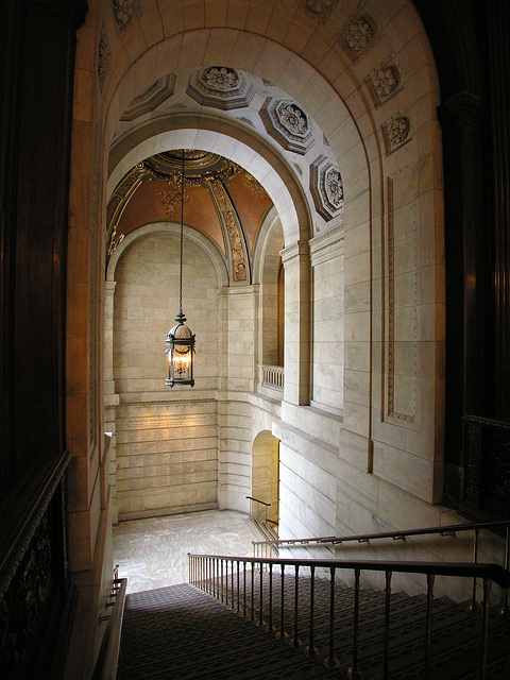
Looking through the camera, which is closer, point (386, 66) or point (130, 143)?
point (386, 66)

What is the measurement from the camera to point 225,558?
495cm

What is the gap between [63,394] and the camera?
2.73m

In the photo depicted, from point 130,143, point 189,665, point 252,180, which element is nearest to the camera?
point 189,665

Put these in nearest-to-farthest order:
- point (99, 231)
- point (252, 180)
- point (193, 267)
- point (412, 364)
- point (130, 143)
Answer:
1. point (99, 231)
2. point (412, 364)
3. point (130, 143)
4. point (252, 180)
5. point (193, 267)

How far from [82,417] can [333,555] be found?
4840mm

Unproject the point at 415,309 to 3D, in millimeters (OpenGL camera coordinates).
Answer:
(1898, 357, -4445)

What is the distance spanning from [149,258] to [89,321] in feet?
33.8

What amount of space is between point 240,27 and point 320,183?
10.1ft

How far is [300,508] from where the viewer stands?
752cm

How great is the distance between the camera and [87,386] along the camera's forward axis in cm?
287

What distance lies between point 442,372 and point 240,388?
30.3 ft

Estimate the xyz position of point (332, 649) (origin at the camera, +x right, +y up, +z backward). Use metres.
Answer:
(0.47, -1.89, -2.30)

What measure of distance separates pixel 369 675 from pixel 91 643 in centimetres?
175

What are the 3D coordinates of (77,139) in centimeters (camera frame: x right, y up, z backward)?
(-133, 150, -282)

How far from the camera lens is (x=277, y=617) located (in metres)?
3.84

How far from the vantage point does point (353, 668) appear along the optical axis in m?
2.02

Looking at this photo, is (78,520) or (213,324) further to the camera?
(213,324)

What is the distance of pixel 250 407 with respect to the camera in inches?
498

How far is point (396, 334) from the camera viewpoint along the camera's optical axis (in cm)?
475

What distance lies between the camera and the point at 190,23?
14.6 ft

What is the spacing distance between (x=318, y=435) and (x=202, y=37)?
6309mm
